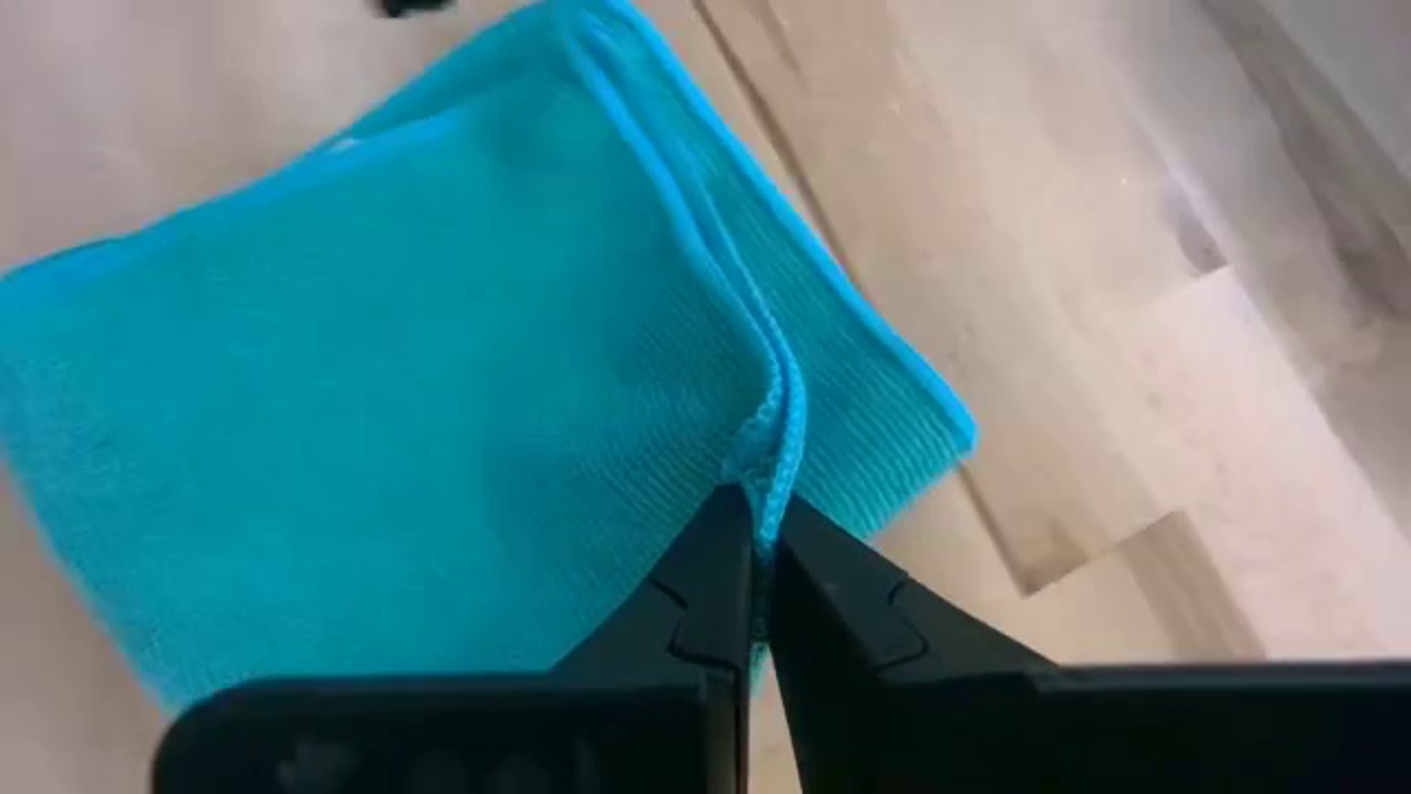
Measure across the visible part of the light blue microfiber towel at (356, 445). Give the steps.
True span ≈ 16.6 cm
Edge pixels: (83, 587), (798, 218)
Span in pixels = √((798 − 83)² + (587 − 218)²) = 805 px
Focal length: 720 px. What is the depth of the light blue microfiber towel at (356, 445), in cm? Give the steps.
Distance from the camera = focal length × true span ÷ span in pixels = 720 × 16.6 ÷ 805 = 14.8 cm
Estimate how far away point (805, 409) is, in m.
0.147
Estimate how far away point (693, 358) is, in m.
0.151
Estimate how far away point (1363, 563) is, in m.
0.164
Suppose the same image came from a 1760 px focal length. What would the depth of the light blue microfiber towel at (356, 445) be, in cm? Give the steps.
Distance from the camera = focal length × true span ÷ span in pixels = 1760 × 16.6 ÷ 805 = 36.3 cm
